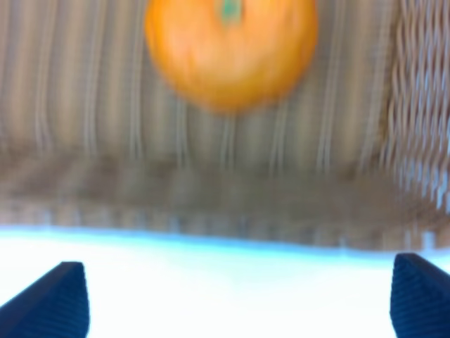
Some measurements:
Q: In this picture, the tan basket at pixel 339,165 is left of the gripper or right?
A: right
Q: How far does the arm still need to advance before the fingertips are even with the tan basket at pixel 339,165? I need it in m.
A: around 0.13 m
